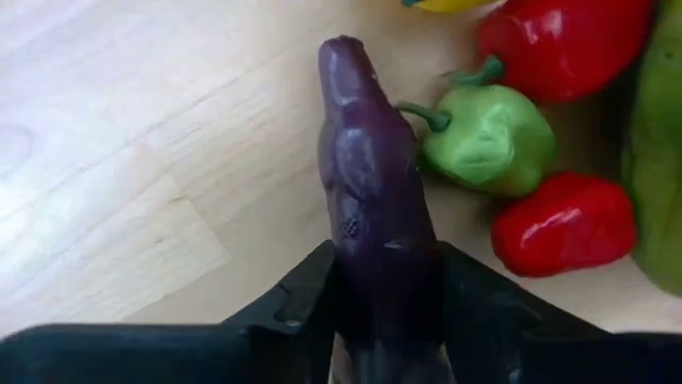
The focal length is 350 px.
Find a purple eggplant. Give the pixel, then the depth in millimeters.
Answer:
(367,160), 83 millimeters

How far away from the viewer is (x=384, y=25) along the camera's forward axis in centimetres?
9.6

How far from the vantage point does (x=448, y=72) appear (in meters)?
0.102

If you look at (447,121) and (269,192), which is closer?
(447,121)

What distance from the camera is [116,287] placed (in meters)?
0.120

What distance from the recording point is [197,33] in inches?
3.70

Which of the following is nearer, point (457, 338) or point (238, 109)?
point (457, 338)

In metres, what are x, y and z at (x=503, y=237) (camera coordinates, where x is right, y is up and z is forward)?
(0.044, -0.012, 0.095)

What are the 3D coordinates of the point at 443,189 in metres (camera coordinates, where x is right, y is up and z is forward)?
(0.033, 0.002, 0.114)

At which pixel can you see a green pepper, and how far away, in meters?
(485, 139), 0.082 meters

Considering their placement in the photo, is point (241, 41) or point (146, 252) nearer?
point (241, 41)

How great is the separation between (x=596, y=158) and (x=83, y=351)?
5.47 inches

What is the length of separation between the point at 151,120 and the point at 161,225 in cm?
3.4

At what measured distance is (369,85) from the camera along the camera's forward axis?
3.35 inches

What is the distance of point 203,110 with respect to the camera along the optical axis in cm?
10.1

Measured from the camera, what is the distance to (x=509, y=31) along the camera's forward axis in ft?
0.259

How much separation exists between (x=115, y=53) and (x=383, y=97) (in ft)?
0.245

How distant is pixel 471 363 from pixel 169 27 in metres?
0.109

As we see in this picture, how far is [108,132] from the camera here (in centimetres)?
10.2
